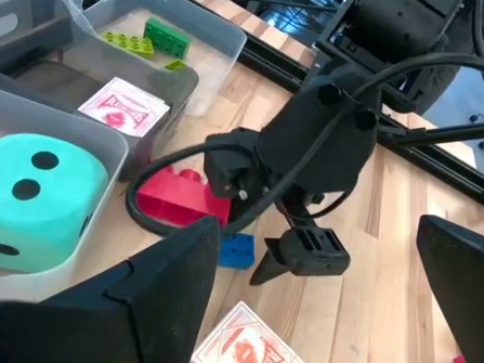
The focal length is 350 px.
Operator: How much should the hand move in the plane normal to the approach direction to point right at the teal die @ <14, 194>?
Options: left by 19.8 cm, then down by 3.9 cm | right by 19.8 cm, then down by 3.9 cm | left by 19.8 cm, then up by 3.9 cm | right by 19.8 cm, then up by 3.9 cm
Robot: left by 19.8 cm, then down by 3.9 cm
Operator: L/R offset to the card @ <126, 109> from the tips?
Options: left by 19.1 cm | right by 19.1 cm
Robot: left by 19.1 cm
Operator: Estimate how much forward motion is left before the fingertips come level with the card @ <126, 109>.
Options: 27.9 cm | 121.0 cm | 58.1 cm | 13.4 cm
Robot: 27.9 cm
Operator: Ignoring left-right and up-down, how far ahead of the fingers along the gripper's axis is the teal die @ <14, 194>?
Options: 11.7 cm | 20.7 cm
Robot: 11.7 cm
